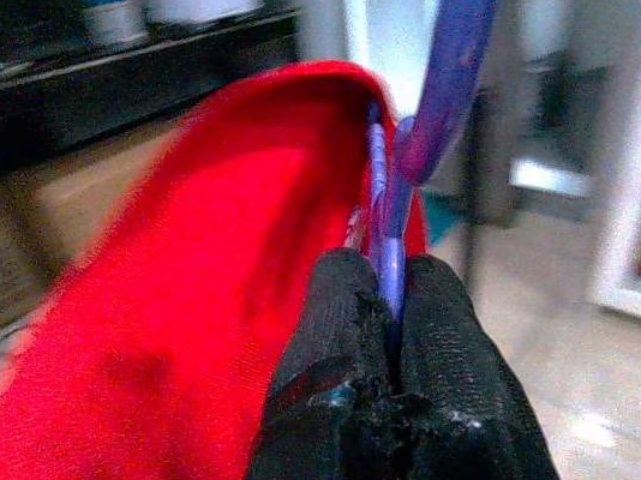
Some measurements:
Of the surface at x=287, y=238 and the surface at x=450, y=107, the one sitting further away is the surface at x=287, y=238.
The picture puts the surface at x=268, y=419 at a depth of 6.3cm.
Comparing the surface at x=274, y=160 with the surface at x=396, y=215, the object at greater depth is the surface at x=274, y=160.
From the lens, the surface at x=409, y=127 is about 6.9cm away.
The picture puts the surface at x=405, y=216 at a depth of 8.5cm.
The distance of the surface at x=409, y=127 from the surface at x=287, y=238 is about 9.9cm.
